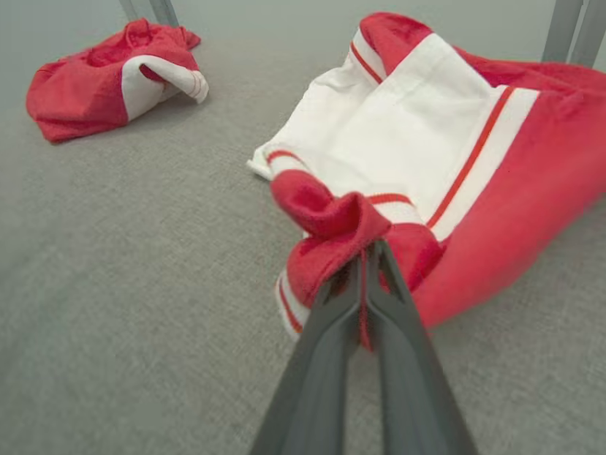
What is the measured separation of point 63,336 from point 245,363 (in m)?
0.096

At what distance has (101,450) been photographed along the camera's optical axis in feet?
0.468

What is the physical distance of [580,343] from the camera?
12.6 cm

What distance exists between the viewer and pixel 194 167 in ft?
0.844

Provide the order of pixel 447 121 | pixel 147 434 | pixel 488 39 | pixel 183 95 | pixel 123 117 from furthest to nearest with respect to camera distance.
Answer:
1. pixel 488 39
2. pixel 183 95
3. pixel 123 117
4. pixel 447 121
5. pixel 147 434

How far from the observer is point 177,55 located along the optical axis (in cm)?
31.0

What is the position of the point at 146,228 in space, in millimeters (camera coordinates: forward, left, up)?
(223, 90, 0)

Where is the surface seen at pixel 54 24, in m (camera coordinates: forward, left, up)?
(0.885, 0.578, 0.474)

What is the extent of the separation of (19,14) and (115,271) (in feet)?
3.120

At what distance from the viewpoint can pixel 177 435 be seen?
13.9 centimetres

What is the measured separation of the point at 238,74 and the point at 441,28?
0.425m

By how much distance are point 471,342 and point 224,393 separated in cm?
9.8

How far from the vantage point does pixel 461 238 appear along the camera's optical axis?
127 millimetres

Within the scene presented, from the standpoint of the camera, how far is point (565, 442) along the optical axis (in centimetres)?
10.8

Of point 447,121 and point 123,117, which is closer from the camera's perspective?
point 447,121

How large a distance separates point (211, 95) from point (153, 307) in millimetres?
225

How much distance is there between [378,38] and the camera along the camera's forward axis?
20.3 centimetres

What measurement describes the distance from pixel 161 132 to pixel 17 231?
0.117 meters

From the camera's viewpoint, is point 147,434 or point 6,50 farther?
point 6,50

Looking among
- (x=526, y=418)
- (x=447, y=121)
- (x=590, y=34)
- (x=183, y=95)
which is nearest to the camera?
(x=526, y=418)

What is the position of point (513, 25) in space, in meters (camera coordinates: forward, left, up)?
(0.524, -0.333, 0.321)

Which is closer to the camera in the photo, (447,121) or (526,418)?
(526,418)

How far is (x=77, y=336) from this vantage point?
0.182m
